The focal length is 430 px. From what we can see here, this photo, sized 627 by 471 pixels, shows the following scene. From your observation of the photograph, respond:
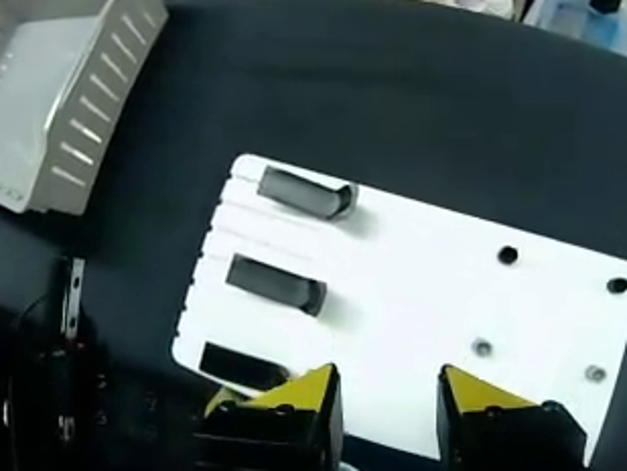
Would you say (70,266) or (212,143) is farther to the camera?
(212,143)

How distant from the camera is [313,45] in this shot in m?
0.326

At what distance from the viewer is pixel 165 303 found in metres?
0.312

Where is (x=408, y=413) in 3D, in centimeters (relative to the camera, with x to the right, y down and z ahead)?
(5.6, 11.3, 25.0)

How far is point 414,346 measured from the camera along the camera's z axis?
0.256 m

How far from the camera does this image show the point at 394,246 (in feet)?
0.888

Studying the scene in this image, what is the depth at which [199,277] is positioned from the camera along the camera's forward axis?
0.983 feet

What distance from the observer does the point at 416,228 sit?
0.883 feet

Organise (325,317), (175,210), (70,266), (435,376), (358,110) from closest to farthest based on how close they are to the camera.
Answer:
(70,266) < (435,376) < (325,317) < (358,110) < (175,210)

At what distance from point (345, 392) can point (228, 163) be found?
7.33 inches

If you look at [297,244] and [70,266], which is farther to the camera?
[297,244]

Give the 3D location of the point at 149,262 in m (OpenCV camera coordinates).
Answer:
(-0.131, 0.023, 0.322)

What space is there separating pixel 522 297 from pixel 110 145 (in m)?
0.358

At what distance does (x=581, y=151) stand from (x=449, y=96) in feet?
0.349

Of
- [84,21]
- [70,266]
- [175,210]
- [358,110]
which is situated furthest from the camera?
[84,21]

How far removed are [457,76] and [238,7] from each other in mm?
214

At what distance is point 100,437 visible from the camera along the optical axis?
0.130 m

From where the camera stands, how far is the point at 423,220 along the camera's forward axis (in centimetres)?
26.9

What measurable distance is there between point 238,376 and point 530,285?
0.192 meters

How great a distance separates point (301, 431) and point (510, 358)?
206 mm

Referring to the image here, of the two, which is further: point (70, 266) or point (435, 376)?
point (435, 376)

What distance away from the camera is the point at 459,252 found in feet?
0.852

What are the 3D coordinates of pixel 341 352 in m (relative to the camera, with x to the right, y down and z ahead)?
(0.017, 0.075, 0.267)
